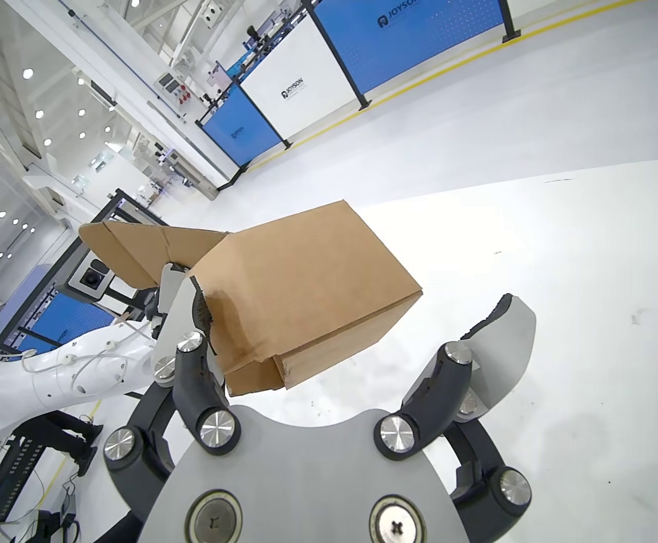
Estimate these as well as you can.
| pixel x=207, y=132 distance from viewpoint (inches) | 149.8 |
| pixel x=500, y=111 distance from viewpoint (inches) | 52.3 |
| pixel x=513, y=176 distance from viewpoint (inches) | 41.9 |
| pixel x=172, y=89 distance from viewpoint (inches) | 122.1 |
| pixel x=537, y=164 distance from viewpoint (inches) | 39.7 |
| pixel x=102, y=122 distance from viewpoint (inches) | 170.4 |
